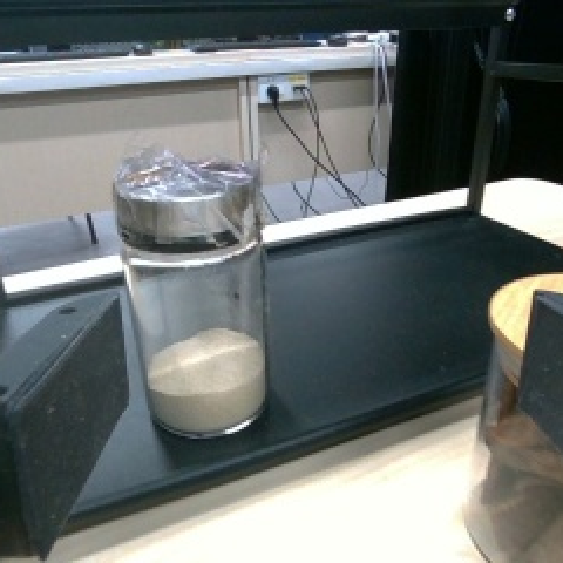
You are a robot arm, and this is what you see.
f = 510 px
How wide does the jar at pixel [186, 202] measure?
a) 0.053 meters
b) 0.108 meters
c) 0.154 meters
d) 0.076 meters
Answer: a
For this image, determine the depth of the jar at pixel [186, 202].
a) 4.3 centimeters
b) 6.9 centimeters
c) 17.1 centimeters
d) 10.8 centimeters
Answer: c
